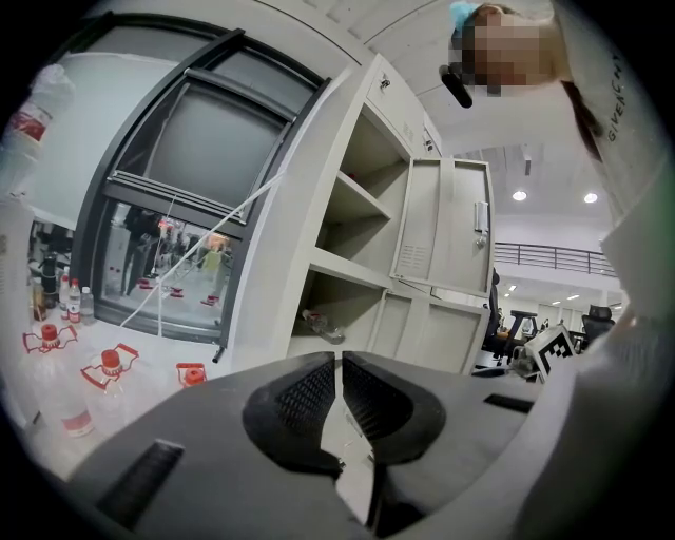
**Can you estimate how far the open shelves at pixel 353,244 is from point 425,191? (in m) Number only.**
0.307

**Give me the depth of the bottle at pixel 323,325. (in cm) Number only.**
53.7

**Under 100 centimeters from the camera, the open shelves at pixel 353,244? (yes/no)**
Yes

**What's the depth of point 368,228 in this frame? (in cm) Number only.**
56.0

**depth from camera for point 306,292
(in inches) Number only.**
27.9

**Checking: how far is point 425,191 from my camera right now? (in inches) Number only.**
16.8

